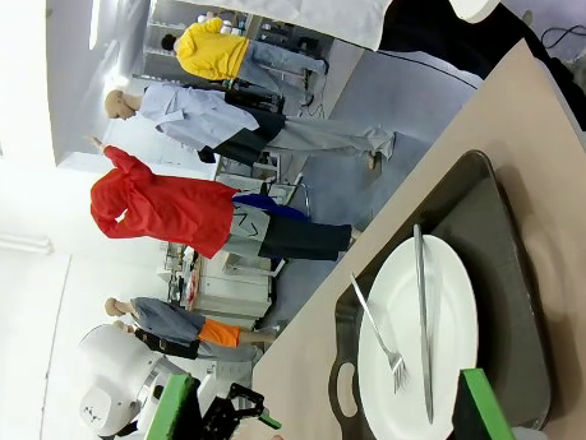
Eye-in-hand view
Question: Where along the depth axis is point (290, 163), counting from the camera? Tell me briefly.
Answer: The z-distance from the camera to point (290, 163) is 4.27m.

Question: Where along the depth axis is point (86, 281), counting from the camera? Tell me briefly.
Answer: The z-distance from the camera to point (86, 281) is 5.45m.

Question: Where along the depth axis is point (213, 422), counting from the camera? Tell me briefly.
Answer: The z-distance from the camera to point (213, 422) is 0.65m.

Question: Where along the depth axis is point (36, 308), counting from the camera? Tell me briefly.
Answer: The z-distance from the camera to point (36, 308) is 5.03m.

